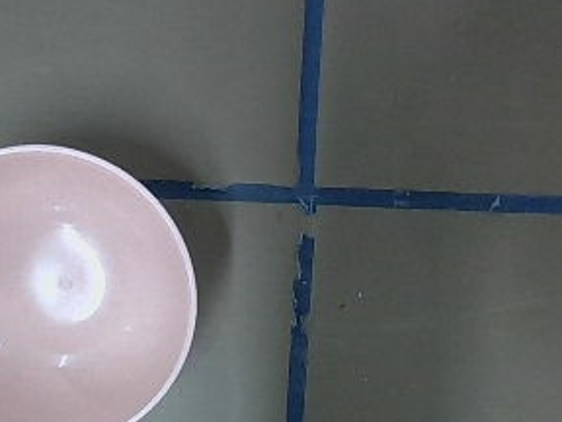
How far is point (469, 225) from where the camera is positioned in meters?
0.512

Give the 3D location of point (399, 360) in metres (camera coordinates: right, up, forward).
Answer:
(0.067, -0.085, 0.513)

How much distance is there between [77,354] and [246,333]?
9.6 centimetres

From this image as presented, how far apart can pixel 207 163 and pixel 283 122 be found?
0.047 m

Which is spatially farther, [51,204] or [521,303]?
[521,303]

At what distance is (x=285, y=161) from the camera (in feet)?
1.649

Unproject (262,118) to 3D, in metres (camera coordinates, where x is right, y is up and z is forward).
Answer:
(-0.010, 0.050, 0.500)

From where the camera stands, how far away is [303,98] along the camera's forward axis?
0.501 meters

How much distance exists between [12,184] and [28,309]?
7.6cm

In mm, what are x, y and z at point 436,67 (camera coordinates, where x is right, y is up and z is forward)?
(83, 77, 506)

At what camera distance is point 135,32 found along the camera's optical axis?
49.3 centimetres

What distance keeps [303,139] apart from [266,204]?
0.040 m

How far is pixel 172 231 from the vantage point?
16.96 inches

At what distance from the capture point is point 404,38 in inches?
19.85

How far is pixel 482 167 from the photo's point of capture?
511mm

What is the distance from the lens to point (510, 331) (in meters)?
0.517

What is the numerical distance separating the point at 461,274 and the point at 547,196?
0.208 feet

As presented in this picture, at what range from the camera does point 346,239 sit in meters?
0.507

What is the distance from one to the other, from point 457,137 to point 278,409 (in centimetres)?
18.1
